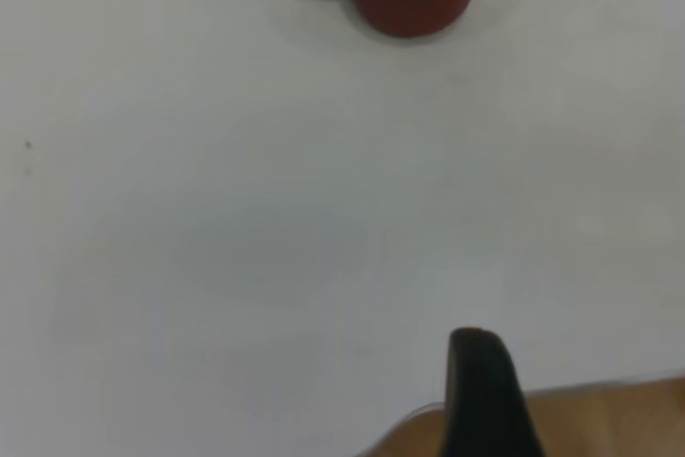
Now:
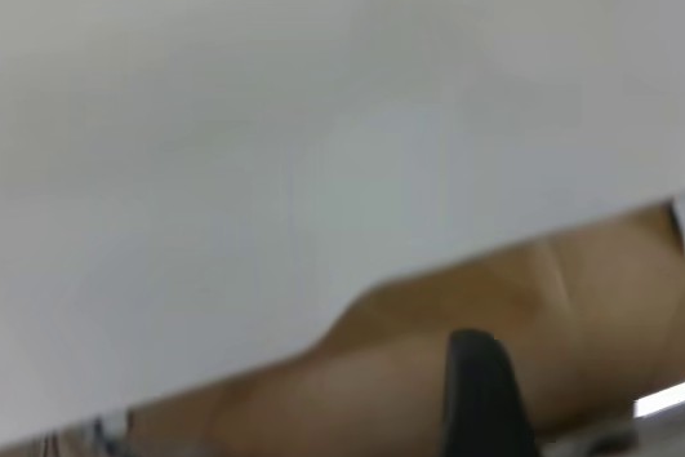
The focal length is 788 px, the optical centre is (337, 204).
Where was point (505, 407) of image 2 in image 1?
on the gripper
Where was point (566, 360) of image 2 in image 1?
out of view
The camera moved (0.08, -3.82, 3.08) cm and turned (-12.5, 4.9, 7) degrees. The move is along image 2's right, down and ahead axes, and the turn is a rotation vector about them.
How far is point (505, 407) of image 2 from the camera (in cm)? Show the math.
Same point in image 1: it moves with the camera, so can't triangulate
Estimated depth ≈ 10.1 cm
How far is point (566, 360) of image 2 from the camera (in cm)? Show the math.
Same point in image 1: out of view, so can't triangulate
Estimated depth ≈ 52.4 cm
